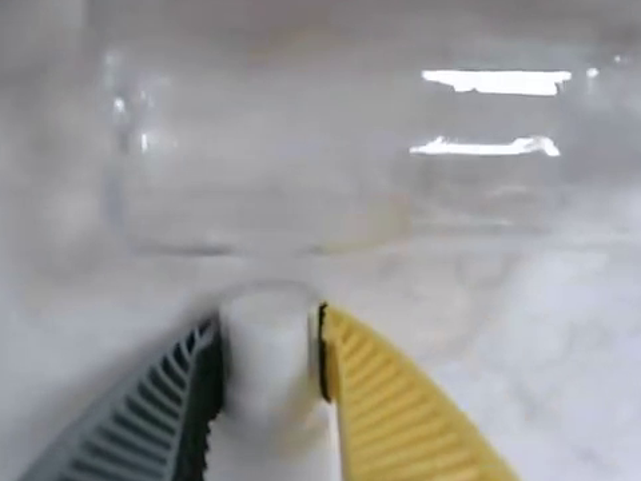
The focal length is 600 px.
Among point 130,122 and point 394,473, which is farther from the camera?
point 130,122

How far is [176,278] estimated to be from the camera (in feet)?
0.42

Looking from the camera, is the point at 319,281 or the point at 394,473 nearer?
the point at 394,473

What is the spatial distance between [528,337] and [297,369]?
5.8 centimetres

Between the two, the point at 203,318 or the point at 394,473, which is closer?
the point at 394,473

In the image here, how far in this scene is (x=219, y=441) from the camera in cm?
12.2

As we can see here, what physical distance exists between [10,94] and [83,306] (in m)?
0.04

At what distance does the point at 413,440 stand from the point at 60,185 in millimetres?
83

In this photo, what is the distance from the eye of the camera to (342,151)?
12.8cm

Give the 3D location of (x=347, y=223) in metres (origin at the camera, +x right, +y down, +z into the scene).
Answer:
(0.006, -0.004, 0.132)

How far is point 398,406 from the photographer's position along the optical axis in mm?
100

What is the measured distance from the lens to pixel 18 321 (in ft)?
0.41

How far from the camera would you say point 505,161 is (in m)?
0.13

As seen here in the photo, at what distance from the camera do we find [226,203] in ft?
0.42

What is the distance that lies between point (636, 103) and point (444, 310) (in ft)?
0.20

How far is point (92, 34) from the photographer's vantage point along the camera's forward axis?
11.7 centimetres

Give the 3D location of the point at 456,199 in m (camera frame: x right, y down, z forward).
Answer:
(0.030, -0.009, 0.134)
